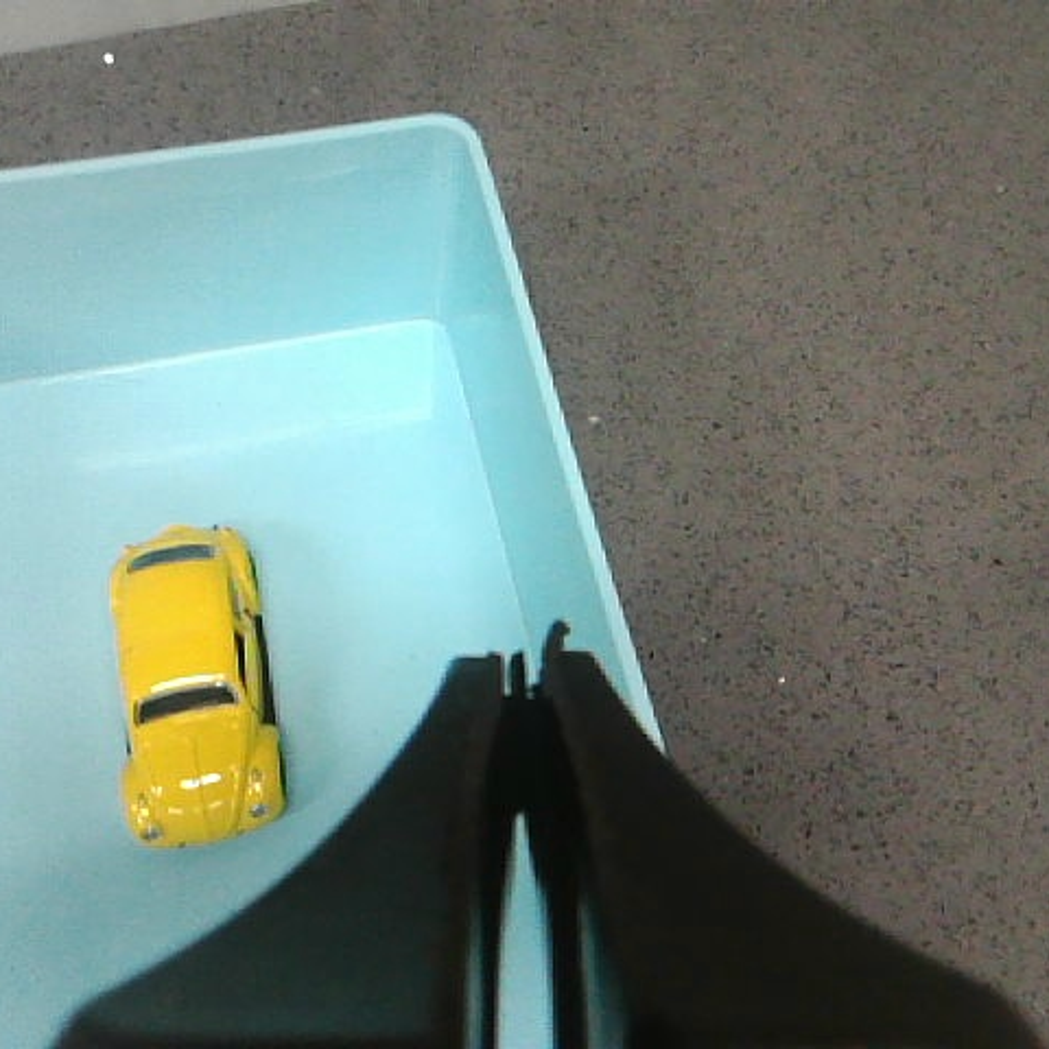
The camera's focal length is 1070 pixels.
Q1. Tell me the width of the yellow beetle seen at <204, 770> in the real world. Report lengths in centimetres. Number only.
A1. 4.4

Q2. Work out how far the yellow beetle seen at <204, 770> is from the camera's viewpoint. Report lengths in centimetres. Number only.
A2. 32.7

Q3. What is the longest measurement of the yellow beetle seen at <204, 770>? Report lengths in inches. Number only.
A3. 4.0

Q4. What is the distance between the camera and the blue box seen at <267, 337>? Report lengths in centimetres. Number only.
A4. 43.1

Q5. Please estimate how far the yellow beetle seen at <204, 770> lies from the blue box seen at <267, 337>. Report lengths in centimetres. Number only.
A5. 17.9

